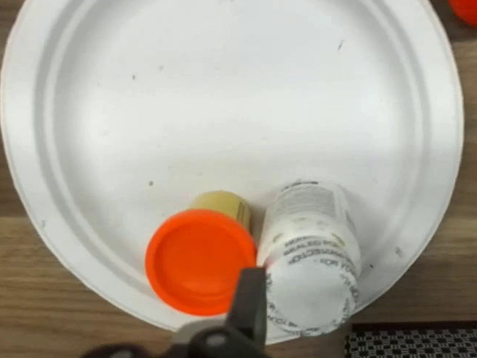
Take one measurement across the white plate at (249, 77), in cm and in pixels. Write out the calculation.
Physical size ≈ 21.7 cm
Opposite edges: (4, 138), (462, 138)
Size in pixels = 462 - 4 = 458 px
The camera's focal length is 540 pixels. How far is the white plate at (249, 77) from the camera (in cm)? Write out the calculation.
Distance from the camera = focal length * physical size / size in pixels = 540 * 21.7 / 458 = 25.6 cm
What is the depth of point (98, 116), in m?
0.269
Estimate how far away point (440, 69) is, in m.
0.244
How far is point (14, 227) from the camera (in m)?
0.296
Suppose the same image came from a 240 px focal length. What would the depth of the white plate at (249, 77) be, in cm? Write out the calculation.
Distance from the camera = focal length * physical size / size in pixels = 240 * 21.7 / 458 = 11.4 cm
